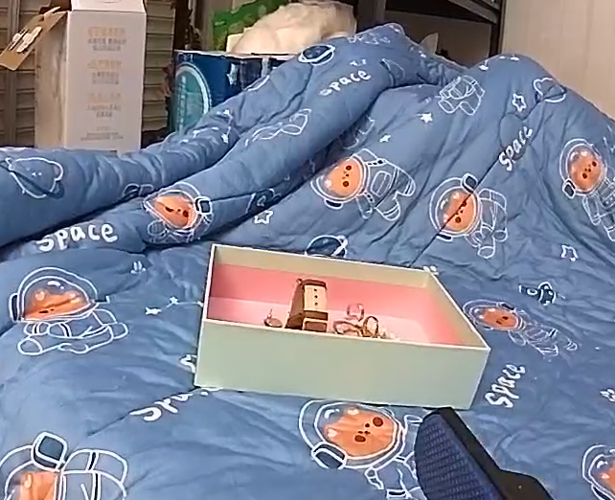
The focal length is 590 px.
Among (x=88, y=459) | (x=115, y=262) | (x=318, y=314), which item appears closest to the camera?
(x=88, y=459)

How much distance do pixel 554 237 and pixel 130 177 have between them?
515 millimetres

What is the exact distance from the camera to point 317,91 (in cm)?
74.7

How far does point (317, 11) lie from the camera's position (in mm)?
1053

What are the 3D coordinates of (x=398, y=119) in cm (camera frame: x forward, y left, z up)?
(72.0, -11.8, 16.1)

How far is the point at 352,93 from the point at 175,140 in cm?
23.0

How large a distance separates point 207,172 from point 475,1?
3.555 feet

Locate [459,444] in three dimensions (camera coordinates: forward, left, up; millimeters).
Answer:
(101, -29, -35)

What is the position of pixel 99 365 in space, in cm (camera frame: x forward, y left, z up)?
(35.7, 13.2, -7.5)

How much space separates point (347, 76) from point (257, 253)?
0.34m

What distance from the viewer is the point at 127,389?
343 mm

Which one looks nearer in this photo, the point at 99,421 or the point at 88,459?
the point at 88,459

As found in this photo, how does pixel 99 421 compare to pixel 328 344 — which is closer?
pixel 99 421

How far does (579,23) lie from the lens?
1.44 meters

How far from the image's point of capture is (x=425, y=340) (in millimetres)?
503

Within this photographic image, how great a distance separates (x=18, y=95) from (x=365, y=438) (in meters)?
1.46

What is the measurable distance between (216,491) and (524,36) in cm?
161.7

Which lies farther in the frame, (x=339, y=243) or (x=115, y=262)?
(x=339, y=243)

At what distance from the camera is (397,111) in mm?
741

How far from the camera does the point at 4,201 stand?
429 mm

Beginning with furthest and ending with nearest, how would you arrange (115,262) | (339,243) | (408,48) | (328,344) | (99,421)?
(408,48) > (339,243) > (115,262) > (328,344) > (99,421)

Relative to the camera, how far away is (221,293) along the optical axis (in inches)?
20.14

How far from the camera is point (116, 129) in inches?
31.65
